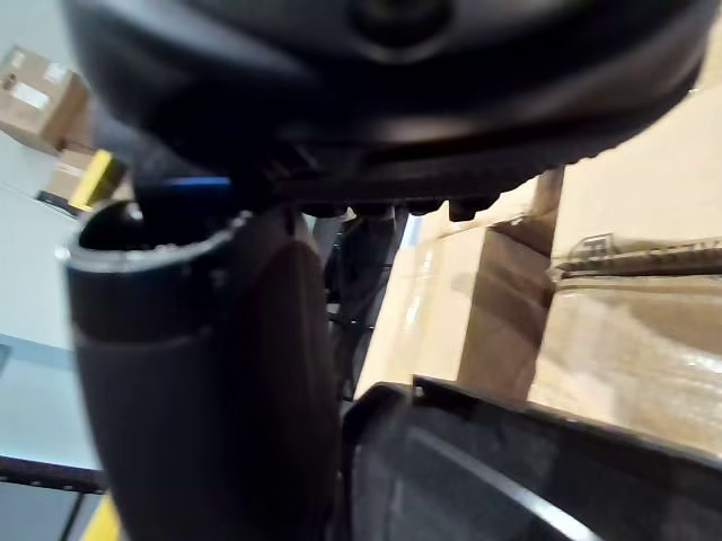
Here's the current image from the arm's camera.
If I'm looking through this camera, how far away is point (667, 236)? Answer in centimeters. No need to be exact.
15

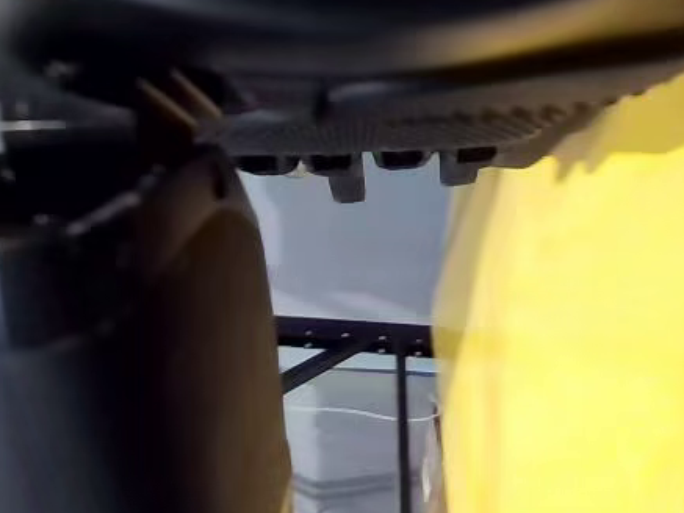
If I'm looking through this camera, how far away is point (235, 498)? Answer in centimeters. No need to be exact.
6

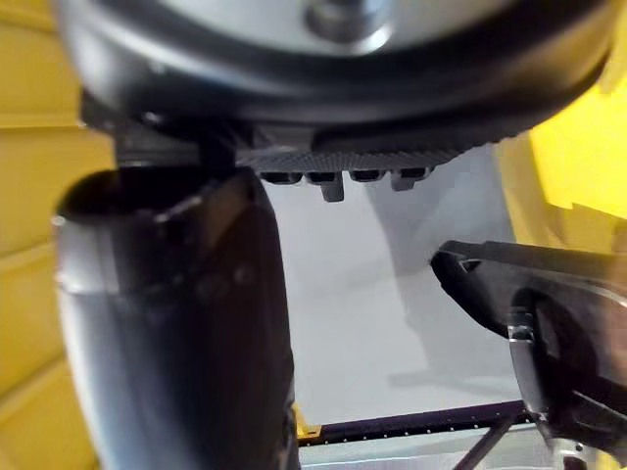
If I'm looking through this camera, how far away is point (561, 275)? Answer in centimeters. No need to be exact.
20

